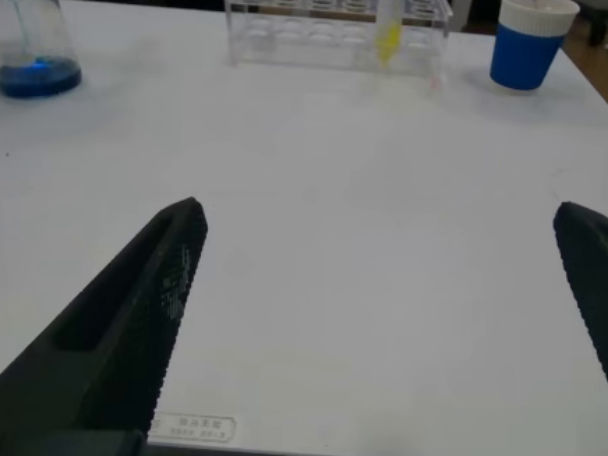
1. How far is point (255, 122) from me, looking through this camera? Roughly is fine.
approx. 17 in
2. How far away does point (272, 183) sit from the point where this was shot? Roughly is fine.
approx. 14 in
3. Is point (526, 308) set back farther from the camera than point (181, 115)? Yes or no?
no
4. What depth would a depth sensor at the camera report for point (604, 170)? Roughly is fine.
approx. 15 in
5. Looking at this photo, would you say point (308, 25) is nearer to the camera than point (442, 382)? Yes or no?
no
